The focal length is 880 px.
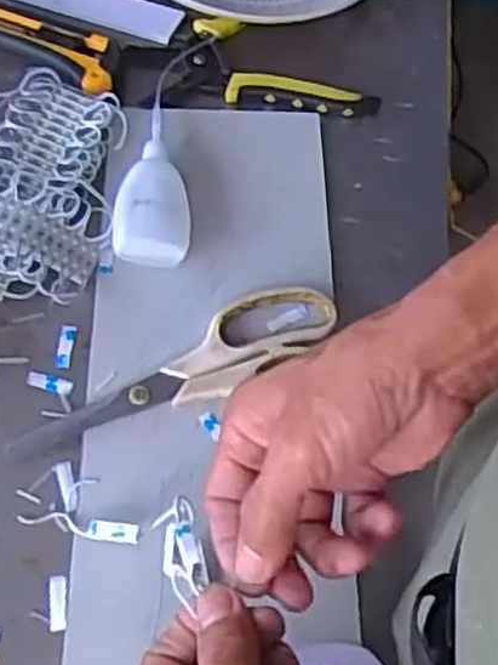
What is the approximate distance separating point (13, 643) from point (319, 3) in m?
0.44

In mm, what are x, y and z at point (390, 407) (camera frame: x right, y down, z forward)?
(55, 28, 347)

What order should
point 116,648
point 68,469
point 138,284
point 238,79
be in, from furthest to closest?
point 238,79 > point 138,284 > point 68,469 > point 116,648

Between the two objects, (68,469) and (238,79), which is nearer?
(68,469)

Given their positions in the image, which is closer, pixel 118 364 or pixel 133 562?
pixel 133 562

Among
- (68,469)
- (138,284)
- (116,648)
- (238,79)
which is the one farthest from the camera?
(238,79)

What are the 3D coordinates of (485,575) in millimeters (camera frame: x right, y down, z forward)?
(69, 71, 270)

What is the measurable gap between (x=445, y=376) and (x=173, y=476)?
162 millimetres

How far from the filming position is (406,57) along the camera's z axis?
60.8 centimetres

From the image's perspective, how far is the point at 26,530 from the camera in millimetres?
448

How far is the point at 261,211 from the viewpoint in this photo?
538 millimetres

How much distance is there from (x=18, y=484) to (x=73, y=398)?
0.171 ft

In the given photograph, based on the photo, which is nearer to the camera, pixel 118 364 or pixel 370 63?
pixel 118 364

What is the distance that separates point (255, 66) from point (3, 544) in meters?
0.34

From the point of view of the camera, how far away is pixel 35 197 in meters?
0.51

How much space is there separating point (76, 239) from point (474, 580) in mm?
310

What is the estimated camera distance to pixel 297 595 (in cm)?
37.5

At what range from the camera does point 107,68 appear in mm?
560

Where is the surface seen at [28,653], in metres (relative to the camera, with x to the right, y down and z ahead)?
(-0.103, 0.148, 0.426)

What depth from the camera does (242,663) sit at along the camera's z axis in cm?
34.3

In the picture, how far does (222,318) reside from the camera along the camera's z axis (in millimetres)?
496

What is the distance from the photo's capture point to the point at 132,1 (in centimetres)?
60.4

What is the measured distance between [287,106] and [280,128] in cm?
1.7
